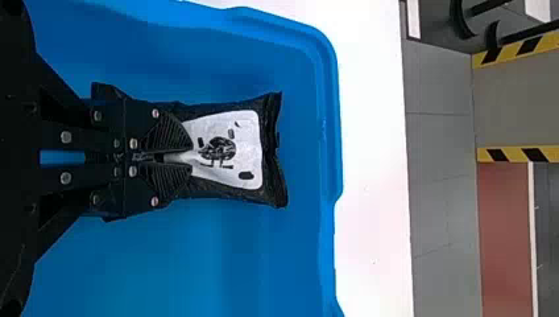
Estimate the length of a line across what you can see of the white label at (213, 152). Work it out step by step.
Physical size: about 4.6 cm
Opposite edges: (213, 115), (213, 180)
Size in the image = 180 - 115 = 65 px
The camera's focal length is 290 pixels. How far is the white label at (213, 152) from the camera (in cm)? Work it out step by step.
Distance from the camera = focal length * physical size / size in the image = 290 * 4.6 / 65 = 20.5 cm
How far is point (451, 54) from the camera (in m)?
1.790
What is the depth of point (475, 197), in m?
1.890
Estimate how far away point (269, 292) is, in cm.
24.2
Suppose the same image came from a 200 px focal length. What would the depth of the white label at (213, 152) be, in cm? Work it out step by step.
Distance from the camera = focal length * physical size / size in the image = 200 * 4.6 / 65 = 14.2 cm
